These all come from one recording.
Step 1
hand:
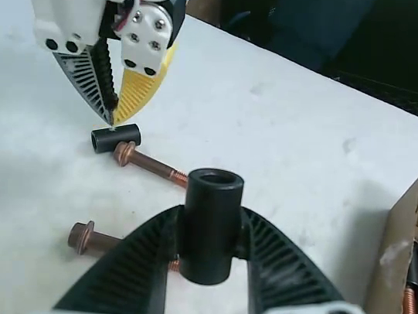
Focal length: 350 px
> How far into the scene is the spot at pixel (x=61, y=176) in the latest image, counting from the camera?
9.8 in.
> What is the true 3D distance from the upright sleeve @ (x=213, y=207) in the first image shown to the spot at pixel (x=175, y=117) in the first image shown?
8.2 in.
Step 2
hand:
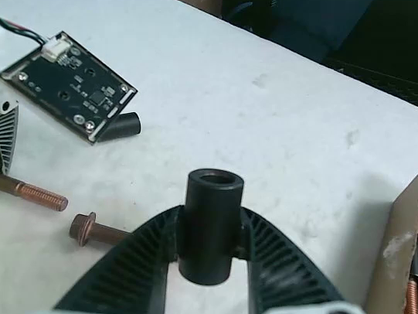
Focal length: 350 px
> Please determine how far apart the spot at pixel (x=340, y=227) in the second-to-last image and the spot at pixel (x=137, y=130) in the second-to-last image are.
6.7 in.
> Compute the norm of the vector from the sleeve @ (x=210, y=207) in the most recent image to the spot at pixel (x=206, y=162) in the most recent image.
6.2 in.
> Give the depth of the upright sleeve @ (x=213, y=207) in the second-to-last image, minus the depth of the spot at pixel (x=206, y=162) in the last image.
-6.1 in.
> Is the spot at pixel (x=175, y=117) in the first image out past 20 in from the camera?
No.
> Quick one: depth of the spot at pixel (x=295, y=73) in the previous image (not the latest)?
16.3 in.
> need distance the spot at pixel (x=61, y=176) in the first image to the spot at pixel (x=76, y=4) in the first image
5.4 in.
